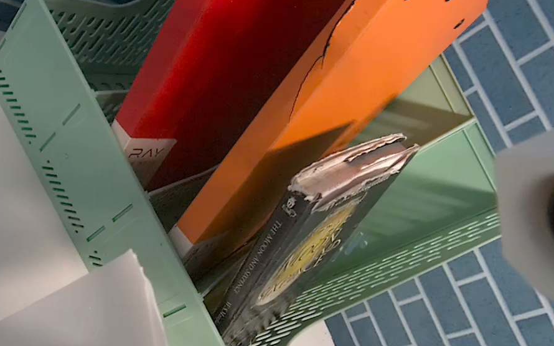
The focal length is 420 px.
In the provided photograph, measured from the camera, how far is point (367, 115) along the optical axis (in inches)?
15.55

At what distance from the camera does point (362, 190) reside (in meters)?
0.31

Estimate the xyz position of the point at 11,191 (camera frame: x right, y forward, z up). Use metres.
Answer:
(-0.205, 0.291, -0.011)

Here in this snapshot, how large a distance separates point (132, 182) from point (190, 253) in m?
0.06

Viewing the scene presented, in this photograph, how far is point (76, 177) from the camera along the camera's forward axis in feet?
1.00

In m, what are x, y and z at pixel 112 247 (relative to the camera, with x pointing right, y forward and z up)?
(-0.127, 0.302, -0.054)

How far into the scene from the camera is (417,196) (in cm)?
47.4

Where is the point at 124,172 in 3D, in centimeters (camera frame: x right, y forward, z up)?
(-11.0, 28.8, 0.0)

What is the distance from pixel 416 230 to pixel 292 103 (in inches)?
10.67

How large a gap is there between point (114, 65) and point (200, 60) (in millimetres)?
183

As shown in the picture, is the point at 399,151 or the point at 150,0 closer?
the point at 399,151

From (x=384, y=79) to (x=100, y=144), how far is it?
8.34 inches

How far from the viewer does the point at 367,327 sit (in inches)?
27.62

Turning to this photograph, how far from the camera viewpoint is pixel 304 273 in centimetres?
35.4

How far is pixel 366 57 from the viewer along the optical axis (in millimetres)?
280

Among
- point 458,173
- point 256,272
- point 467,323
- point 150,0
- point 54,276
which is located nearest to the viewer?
point 256,272

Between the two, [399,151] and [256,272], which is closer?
[256,272]

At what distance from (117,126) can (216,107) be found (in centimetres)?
8.4

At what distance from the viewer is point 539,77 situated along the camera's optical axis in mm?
633

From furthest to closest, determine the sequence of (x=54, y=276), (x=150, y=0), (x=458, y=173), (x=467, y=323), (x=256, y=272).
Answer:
(x=467, y=323), (x=458, y=173), (x=150, y=0), (x=54, y=276), (x=256, y=272)

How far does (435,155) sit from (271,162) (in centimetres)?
23.4

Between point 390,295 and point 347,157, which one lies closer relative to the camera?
point 347,157

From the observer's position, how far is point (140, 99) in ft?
0.93
